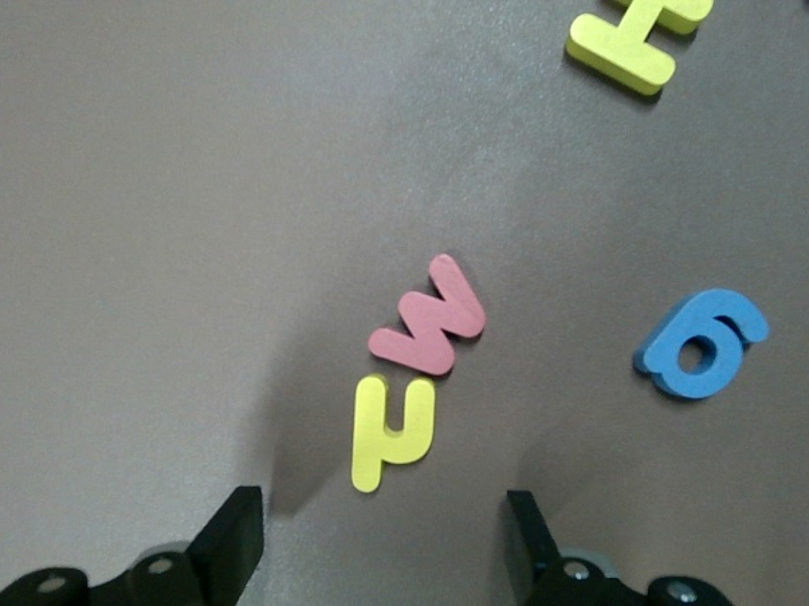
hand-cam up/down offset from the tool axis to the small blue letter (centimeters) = up: 7
